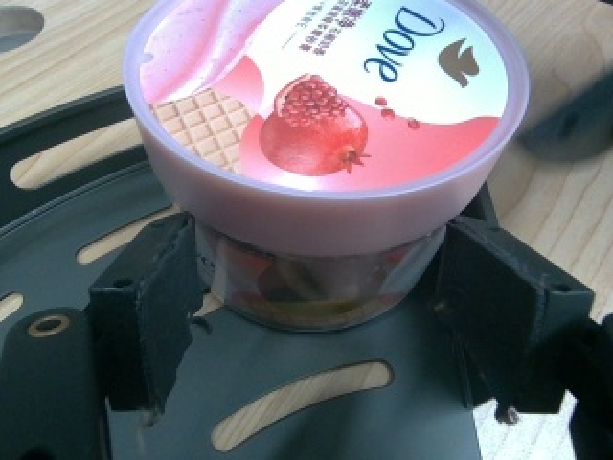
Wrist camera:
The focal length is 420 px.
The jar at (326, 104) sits 0.08 m from the camera.
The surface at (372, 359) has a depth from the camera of 0.13 m.
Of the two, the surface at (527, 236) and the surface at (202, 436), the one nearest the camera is the surface at (202, 436).
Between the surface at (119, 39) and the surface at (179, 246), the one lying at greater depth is the surface at (119, 39).
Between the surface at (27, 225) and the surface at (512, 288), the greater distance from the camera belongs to the surface at (27, 225).
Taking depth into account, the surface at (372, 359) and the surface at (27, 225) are 0.13 m apart.
